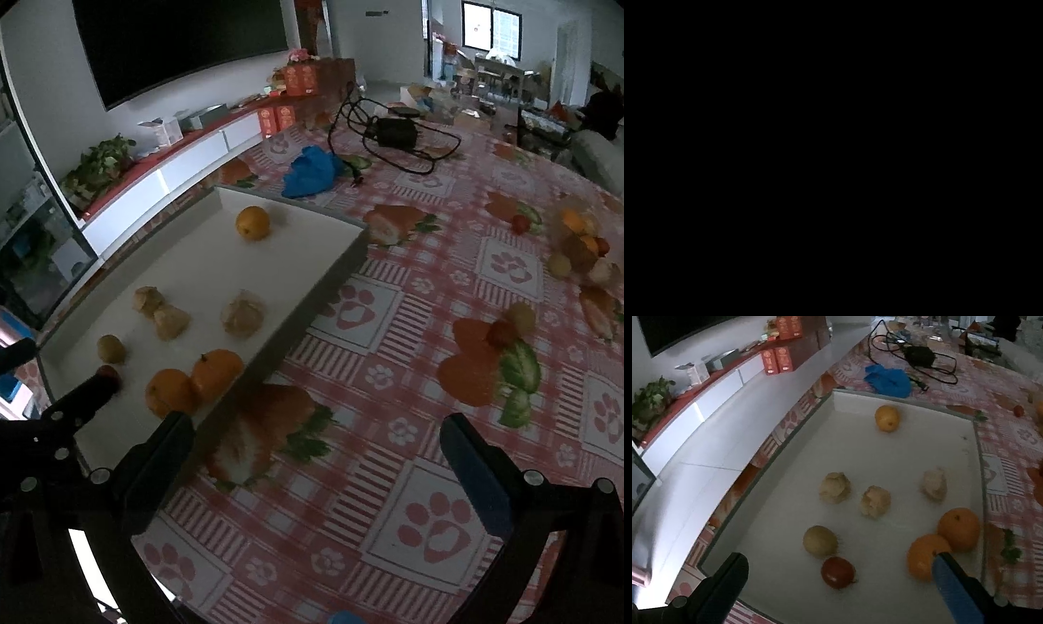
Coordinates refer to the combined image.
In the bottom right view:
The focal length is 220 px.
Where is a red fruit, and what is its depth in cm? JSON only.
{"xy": [838, 572], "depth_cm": 14.6}
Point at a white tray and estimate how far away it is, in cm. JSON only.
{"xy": [881, 608], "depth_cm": 14.4}
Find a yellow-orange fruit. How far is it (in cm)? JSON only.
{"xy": [887, 418], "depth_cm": 25.2}
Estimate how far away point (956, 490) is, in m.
0.206
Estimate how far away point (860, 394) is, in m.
0.285
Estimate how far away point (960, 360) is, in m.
0.484
